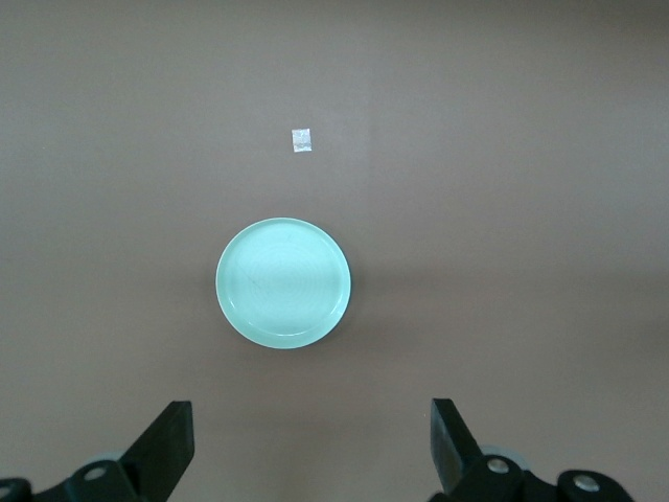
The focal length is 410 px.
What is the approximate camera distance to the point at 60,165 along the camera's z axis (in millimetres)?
538

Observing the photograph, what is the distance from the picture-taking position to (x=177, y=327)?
584 millimetres

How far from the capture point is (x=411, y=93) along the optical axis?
0.54 meters

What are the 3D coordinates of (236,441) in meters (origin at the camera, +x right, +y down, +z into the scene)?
(-0.154, 0.285, 0.616)

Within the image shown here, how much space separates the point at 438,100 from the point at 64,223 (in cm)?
53.6

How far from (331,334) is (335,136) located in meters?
0.28

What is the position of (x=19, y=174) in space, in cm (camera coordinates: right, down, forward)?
(-42.7, -10.9, 53.8)

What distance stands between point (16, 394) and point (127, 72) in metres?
0.49

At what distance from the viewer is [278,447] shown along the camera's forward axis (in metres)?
0.62

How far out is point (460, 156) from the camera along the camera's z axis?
55.3cm

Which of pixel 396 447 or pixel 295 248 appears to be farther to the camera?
pixel 396 447

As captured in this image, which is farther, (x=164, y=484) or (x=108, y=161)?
(x=108, y=161)

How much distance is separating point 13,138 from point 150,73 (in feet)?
0.66

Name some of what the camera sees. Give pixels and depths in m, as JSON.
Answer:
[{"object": "small pale scrap", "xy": [303, 140], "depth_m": 0.544}]

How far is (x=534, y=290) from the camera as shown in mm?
587

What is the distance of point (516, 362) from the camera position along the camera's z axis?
1.992 ft

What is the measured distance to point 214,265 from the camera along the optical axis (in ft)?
1.87

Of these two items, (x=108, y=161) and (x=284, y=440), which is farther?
(x=284, y=440)
